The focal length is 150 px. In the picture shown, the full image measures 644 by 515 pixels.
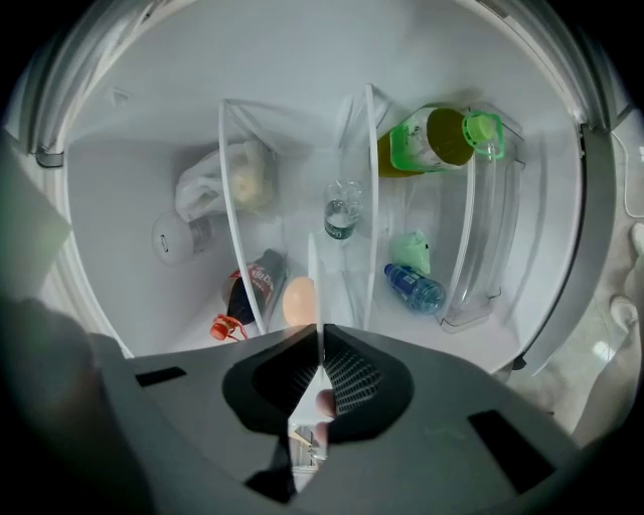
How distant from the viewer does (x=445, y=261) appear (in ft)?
1.41

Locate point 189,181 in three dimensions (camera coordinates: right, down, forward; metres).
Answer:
(-0.276, -0.153, 0.239)

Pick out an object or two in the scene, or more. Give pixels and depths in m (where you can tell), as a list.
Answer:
- plate (314, 271)
- egg (299, 299): 0.143 m

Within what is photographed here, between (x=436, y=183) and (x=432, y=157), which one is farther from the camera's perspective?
(x=436, y=183)

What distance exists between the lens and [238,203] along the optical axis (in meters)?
0.32

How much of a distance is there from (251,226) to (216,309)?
0.905 feet

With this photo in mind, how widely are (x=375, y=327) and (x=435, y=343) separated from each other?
0.12m

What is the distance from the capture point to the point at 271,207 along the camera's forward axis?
443mm

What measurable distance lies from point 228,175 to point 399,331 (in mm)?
396

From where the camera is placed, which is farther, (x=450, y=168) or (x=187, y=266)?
(x=187, y=266)

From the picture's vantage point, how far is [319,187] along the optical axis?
440 millimetres

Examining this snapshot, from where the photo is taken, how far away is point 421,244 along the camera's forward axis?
1.026ft

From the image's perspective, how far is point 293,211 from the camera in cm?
46.6

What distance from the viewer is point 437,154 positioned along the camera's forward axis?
0.511ft

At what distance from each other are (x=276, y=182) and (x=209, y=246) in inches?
10.81

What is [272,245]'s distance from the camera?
505mm

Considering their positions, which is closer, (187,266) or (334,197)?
(334,197)

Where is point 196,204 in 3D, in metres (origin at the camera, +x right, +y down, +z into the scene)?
(-0.273, -0.109, 0.267)
